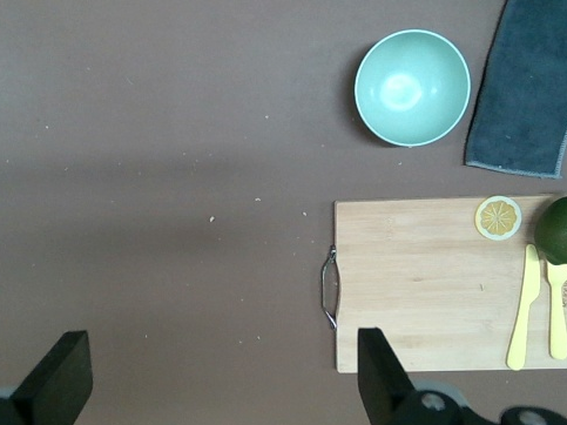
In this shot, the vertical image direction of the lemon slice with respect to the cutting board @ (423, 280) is up.
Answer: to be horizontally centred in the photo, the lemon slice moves left.
